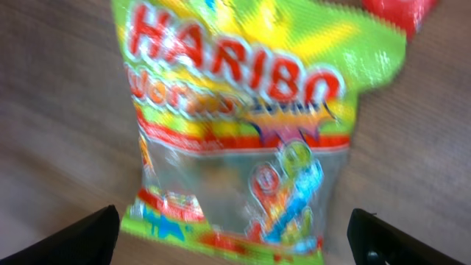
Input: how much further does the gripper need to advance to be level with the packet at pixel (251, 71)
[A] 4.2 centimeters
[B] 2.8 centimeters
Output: A
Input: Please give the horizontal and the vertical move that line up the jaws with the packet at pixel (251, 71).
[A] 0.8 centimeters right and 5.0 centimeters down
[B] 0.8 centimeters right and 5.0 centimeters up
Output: B
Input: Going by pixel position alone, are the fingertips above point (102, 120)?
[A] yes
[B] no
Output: B
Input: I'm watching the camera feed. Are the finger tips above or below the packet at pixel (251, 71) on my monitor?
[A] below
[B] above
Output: A
